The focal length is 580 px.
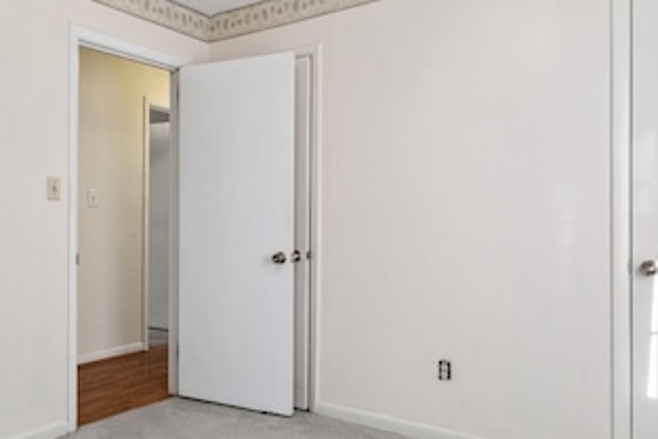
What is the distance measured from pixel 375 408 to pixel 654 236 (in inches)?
61.3

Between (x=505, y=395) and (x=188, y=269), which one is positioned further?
(x=188, y=269)

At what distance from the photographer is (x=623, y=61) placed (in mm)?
2668

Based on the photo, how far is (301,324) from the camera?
345 centimetres

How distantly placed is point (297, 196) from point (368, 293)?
2.30 ft

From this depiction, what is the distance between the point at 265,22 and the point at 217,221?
128cm

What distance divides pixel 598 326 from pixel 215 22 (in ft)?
9.28

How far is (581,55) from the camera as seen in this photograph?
2.75m

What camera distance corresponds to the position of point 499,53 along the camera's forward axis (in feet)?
9.59

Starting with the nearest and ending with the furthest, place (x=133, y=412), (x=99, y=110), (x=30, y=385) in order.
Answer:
(x=30, y=385) → (x=133, y=412) → (x=99, y=110)

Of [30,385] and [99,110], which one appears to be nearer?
[30,385]

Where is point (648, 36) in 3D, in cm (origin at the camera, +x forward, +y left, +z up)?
(264, -128, 76)

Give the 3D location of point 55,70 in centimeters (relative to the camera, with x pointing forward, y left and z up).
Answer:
(278, 140, 76)

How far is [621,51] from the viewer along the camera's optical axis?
267 centimetres

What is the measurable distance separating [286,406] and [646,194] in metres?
2.04

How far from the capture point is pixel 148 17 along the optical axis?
3352 mm

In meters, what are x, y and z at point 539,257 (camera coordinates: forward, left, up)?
(2.85, -0.92, -0.17)

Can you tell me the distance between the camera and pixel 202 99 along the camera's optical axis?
3.53 m

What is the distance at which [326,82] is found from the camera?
3375 millimetres

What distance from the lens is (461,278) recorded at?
3.02 m

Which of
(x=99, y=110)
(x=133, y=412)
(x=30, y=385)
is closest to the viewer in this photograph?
(x=30, y=385)

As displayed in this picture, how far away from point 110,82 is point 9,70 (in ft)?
6.44

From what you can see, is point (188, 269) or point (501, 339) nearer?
point (501, 339)
